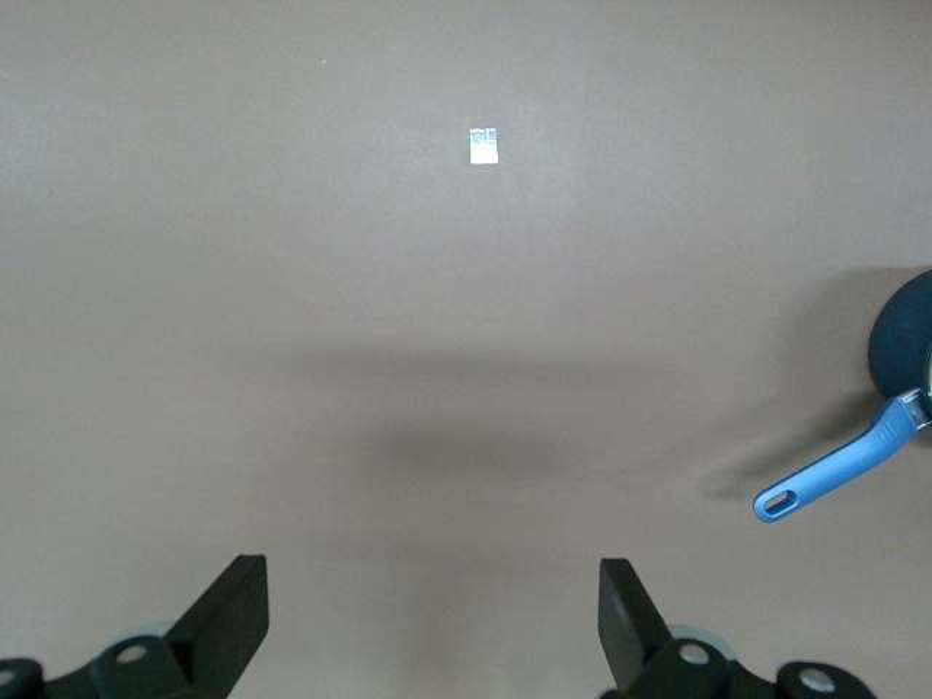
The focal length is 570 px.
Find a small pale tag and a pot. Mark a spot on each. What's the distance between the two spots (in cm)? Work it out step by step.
Small pale tag: pixel (482, 144), depth ~ 52.0 cm
Pot: pixel (906, 341), depth ~ 49.9 cm
Offset across the image ~ 42.0 cm
Depth offset = 52.0 - 49.9 = 2.1 cm
Distance = sqrt(offset across the image**2 + depth offset**2) = sqrt(42.0**2 + 2.1**2) = 42.1 cm
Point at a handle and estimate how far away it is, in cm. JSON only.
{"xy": [838, 474], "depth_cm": 46.8}
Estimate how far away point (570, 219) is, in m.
0.533
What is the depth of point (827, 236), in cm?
53.0
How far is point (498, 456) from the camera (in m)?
0.588
